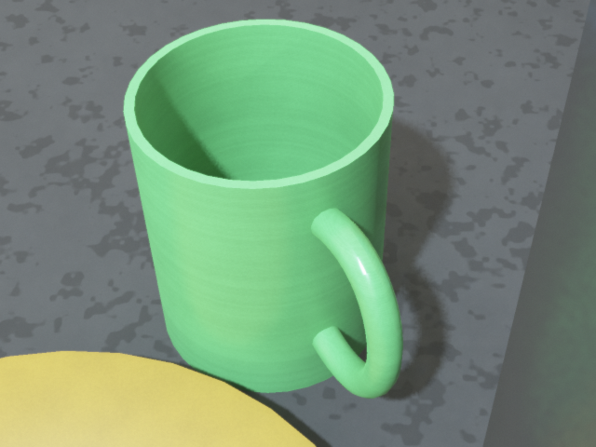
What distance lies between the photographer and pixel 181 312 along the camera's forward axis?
0.972 feet

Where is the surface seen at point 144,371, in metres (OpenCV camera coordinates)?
(-0.050, 0.048, 0.299)

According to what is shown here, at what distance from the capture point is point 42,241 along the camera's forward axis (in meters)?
0.360

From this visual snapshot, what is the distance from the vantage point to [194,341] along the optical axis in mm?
303

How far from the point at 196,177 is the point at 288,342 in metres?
0.071

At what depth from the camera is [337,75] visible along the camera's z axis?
0.296 metres

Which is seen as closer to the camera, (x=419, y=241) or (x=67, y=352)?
(x=67, y=352)

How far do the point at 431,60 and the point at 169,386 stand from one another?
21.8 centimetres

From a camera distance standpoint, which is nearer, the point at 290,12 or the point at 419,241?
the point at 419,241

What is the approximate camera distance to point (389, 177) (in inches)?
15.00

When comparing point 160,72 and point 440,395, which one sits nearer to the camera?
point 160,72

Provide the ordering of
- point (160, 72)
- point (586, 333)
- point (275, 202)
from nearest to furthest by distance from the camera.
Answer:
point (586, 333), point (275, 202), point (160, 72)

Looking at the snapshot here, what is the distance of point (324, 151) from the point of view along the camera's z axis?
324mm

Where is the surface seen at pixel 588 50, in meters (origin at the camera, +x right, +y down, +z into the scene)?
(0.047, -0.028, 0.150)

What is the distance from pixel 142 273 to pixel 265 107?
81mm

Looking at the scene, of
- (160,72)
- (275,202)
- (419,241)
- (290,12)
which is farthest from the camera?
(290,12)

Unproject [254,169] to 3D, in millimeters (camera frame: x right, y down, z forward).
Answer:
(-16, -20, 338)

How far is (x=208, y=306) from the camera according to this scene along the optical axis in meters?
0.283

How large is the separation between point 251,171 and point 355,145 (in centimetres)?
4.7

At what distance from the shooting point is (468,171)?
38.2 centimetres

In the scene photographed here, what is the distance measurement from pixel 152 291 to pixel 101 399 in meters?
0.056

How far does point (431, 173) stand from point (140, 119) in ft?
0.486

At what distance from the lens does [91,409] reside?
0.959 ft
